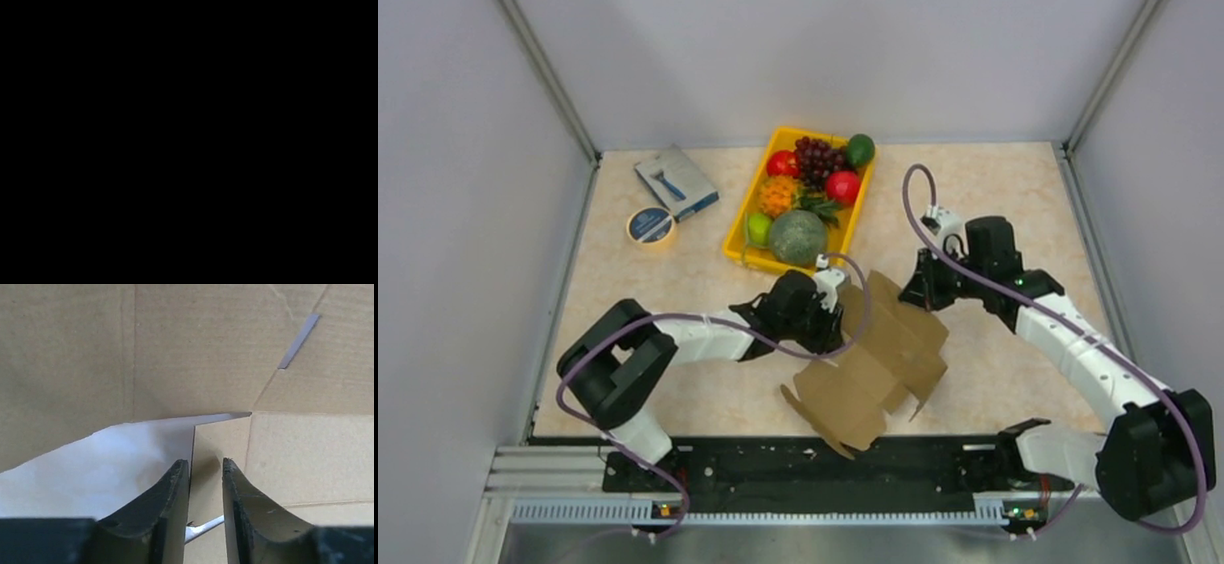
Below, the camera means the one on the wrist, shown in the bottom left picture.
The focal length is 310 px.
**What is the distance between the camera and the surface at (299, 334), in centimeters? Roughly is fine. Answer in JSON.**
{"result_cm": 13}

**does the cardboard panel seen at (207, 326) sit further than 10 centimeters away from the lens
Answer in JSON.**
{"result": true}

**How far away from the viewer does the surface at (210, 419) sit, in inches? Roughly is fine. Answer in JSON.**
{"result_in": 6}

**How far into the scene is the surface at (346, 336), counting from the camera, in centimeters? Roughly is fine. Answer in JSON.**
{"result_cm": 14}

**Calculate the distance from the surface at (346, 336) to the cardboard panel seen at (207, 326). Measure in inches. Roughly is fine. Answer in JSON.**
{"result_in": 3}

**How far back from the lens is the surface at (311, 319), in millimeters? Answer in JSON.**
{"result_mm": 129}

